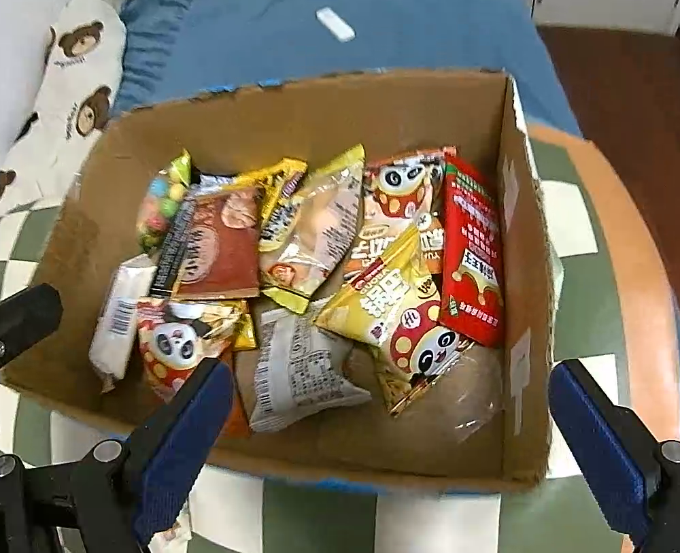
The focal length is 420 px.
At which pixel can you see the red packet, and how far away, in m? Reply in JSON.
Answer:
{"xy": [472, 254], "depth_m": 0.255}

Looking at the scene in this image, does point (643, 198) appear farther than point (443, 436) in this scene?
Yes

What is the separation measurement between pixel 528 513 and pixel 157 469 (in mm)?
227

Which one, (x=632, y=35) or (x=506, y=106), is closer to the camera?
(x=506, y=106)

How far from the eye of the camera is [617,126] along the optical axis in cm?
119.6

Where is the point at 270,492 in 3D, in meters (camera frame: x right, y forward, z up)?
(-0.050, 0.253, -0.144)

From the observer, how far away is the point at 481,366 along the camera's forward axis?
253 millimetres

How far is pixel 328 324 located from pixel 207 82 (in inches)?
36.85

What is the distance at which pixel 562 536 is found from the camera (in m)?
0.196

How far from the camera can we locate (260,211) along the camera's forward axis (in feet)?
0.975

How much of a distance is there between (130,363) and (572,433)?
0.322m

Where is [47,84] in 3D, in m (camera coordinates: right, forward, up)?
(-0.909, 0.946, 0.544)

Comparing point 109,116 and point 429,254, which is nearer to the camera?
point 429,254

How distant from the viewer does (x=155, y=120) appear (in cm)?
31.5

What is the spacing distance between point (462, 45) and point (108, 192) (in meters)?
0.838

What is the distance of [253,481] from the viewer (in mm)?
258

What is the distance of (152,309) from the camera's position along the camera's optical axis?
269mm

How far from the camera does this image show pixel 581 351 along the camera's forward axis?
22.7 cm
